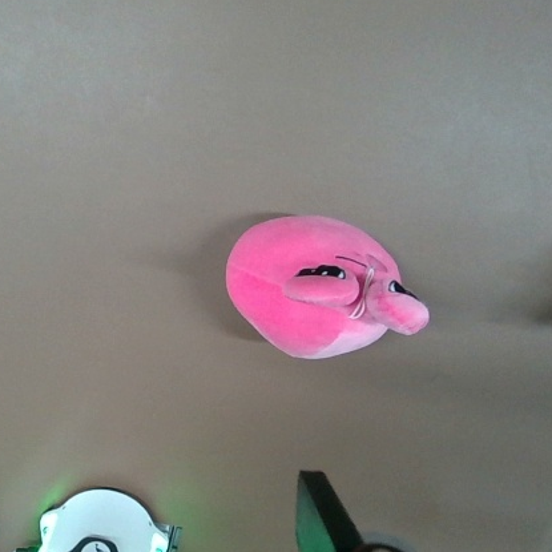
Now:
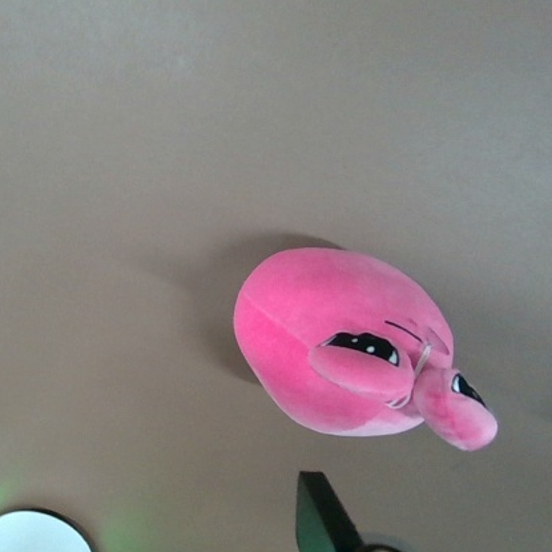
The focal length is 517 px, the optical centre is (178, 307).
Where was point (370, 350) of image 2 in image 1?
[324, 273]
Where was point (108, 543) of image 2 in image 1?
[163, 507]
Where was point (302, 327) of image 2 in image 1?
[276, 274]
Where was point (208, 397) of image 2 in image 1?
[221, 359]
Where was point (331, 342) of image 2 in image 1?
[296, 275]
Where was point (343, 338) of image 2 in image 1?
[305, 271]
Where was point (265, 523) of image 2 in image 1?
[290, 460]
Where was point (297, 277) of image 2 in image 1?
[266, 239]
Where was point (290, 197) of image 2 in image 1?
[252, 185]
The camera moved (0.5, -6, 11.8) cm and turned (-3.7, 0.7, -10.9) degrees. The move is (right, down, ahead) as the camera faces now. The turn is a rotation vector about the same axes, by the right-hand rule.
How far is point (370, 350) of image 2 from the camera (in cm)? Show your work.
In image 1: (324, 273)
Lens distortion: small
Corrected for the turn = (324, 273) rotated by (3.7, -0.7, 10.9) degrees = (325, 267)
Parallax in y = 267 - 350 = -83 px
Pixels from centre = 267 - 307 = -40 px
Depth = (focal length * move down - pixels from centre * move ahead) / parallax = (517 * (-6) - (-40) * 11.8) / (-83) = (-3102 - (-472)) / (-83) = -2630 / (-83) = 31.7 cm
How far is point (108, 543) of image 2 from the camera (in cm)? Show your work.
In image 1: (163, 507)
Lens distortion: small
Corrected for the turn = (163, 507) rotated by (3.7, -0.7, 10.9) degrees = (123, 463)
Parallax in y = 463 - 543 = -80 px
Pixels from centre = 463 - 307 = 156 px
Depth = (focal length * move down - pixels from centre * move ahead) / parallax = (517 * (-6) - 156 * 11.8) / (-80) = (-3102 - 1840.8) / (-80) = -4942.8 / (-80) = 61.8 cm
